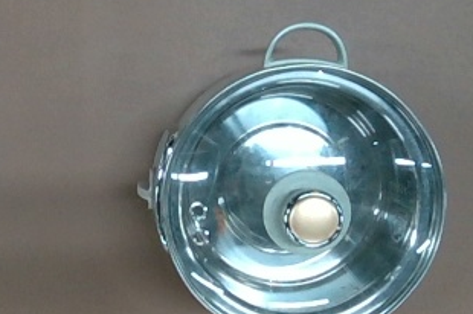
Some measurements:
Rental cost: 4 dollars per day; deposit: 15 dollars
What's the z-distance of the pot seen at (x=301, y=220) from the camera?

~18.3 inches

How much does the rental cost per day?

4 dollars

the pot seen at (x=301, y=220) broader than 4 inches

yes

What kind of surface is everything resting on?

A plain, brownish flat surface

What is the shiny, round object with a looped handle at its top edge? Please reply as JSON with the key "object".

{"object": "metal pot with a lid"}

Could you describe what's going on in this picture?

A shiny round pot with a lid is seen from above, resting on a plain brownish surface. The lid has a round knob, and there is a looped handle at the top and a clip-like piece on the left side. Bright light reflects off it in several places.

